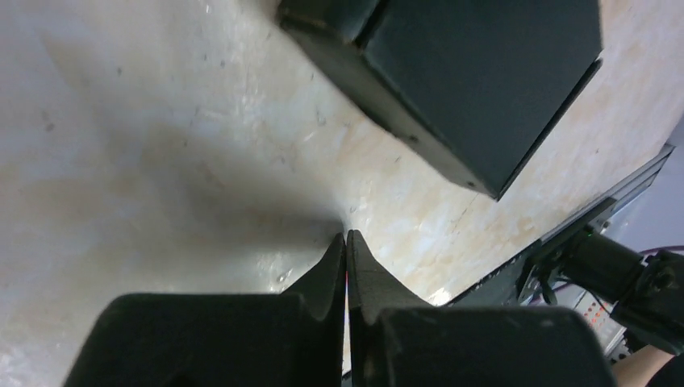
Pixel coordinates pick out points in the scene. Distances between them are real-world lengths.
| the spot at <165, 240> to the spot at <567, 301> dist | 0.55 metres. |
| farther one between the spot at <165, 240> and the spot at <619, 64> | The spot at <619, 64>. |
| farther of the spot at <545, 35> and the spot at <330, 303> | The spot at <545, 35>. |
